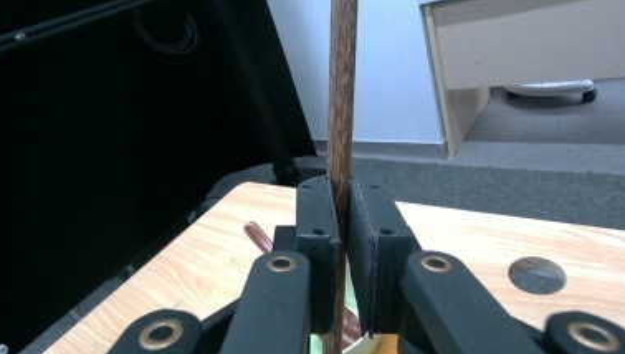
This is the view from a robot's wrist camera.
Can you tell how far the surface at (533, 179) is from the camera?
About 1.36 metres from the camera.
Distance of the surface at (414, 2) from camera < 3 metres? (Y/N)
Y.
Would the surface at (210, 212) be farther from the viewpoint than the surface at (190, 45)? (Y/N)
N.
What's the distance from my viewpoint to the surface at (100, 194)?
The depth is 1.35 metres.
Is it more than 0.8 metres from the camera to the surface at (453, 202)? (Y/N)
Y.
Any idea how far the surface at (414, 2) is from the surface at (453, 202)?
Just about 0.77 metres.
